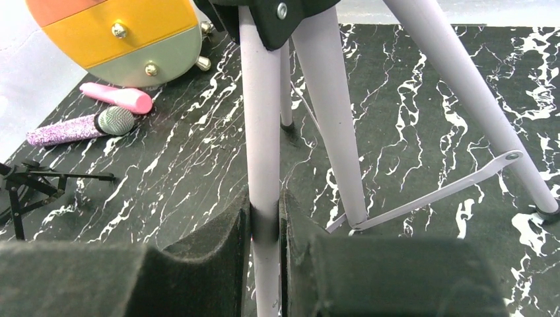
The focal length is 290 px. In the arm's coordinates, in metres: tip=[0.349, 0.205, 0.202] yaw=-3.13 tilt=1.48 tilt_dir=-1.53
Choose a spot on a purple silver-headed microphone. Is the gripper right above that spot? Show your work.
Purple silver-headed microphone: pixel (111, 122)
Where the gripper would land: (327, 275)
Gap right in the image ≈ -0.333 m
Gap up in the image ≈ 0.262 m
Image right, in the arm's axes = (cos(yaw), sin(yaw)) = (cos(-3.13), sin(-3.13)) = (-1.000, -0.012)
Image up, in the arm's axes = (-sin(yaw), cos(yaw)) = (0.012, -1.000)
Move = gap right × image right + gap up × image up = -0.333 × (-1.000, -0.012) + 0.262 × (0.012, -1.000) = (0.336, -0.258) m
Goal = tip + move = (0.349, 0.205) + (0.336, -0.258) = (0.685, -0.053) m
Length of the move = √(0.336² + (-0.258)²) = 0.424 m
Lined up (within 0.02 m)? 0.424 ≥ 0.02, so no
